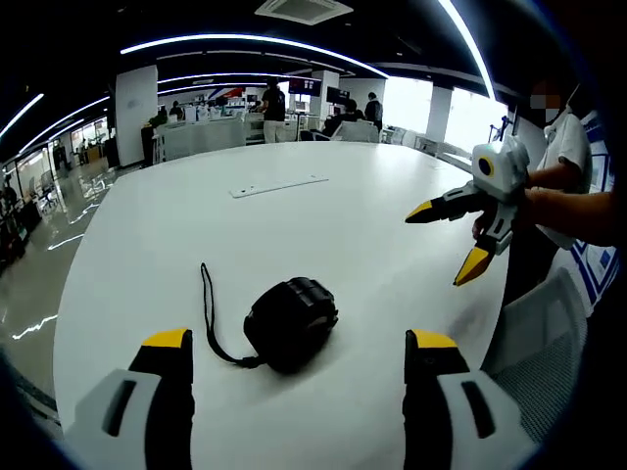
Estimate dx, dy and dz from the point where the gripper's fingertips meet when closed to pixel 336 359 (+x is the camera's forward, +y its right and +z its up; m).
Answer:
(0.077, 0.027, -0.071)

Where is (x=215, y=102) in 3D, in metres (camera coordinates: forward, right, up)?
(4.455, -2.605, 3.848)

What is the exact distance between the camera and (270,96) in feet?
7.937

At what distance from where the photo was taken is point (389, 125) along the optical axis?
534.6 cm

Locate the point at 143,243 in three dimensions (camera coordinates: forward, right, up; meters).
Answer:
(0.308, -0.318, -0.009)

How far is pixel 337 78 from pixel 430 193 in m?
7.272

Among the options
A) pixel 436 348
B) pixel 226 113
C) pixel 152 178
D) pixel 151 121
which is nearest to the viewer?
pixel 436 348

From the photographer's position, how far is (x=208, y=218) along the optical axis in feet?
1.283

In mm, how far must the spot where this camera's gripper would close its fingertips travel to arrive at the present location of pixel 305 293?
52

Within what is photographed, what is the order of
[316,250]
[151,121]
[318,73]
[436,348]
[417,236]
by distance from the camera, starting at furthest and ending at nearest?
[318,73], [151,121], [417,236], [316,250], [436,348]

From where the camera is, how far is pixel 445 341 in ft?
0.259

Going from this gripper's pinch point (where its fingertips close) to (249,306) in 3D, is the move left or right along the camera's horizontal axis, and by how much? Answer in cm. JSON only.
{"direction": "left", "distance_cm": 7.6}

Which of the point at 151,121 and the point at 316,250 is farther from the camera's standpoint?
the point at 151,121

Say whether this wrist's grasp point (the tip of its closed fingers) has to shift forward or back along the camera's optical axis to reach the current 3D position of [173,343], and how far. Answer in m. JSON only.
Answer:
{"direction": "back", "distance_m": 0.042}

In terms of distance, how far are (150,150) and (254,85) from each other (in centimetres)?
403.1

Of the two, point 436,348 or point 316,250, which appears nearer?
point 436,348

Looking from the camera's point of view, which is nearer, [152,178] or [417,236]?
[417,236]

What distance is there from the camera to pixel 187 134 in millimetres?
842

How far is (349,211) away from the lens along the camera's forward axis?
46.6 centimetres

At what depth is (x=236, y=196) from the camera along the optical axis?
479 mm

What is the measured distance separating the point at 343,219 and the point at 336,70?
747.6 centimetres

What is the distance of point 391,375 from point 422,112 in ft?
21.680

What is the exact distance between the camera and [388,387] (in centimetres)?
16.4

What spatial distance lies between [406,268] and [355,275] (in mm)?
97

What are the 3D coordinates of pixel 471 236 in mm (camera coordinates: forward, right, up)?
(436, 451, 7)

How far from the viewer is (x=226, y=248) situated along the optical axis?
1.063 ft

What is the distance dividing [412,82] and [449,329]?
22.881 ft
